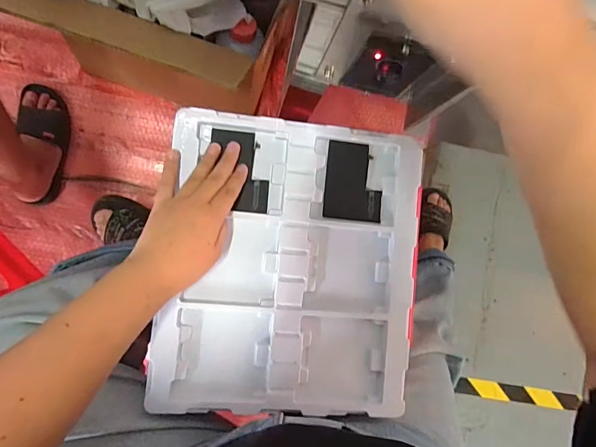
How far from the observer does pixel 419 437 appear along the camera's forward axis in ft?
1.489

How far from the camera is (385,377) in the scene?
1.492 ft

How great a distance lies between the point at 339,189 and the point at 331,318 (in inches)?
5.78

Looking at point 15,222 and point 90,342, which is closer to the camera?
point 90,342

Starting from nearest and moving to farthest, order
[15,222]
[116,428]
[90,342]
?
[90,342] < [116,428] < [15,222]

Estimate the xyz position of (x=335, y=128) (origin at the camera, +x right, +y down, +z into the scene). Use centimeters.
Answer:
(4.2, -10.8, 46.0)

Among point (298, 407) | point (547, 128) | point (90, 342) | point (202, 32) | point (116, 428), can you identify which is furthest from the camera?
point (202, 32)

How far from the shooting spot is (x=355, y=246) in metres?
0.465

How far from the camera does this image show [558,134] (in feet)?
0.531

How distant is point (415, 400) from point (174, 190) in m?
0.391

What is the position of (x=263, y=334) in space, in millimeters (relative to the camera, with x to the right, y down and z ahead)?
(-38, 122, 443)

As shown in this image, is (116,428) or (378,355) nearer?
(116,428)

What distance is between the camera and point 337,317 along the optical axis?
0.456 meters

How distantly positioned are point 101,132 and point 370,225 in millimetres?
724

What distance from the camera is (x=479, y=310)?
1054 mm

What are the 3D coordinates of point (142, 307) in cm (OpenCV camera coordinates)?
(-13.1, 7.1, 34.0)

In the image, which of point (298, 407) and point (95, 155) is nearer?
point (298, 407)

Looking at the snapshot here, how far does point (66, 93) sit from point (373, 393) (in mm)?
873

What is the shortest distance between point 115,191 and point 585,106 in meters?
0.928

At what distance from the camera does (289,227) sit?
44.6 centimetres

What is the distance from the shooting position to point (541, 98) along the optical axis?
153mm

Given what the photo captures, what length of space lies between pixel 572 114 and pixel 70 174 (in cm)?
96.8

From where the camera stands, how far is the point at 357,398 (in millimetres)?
452
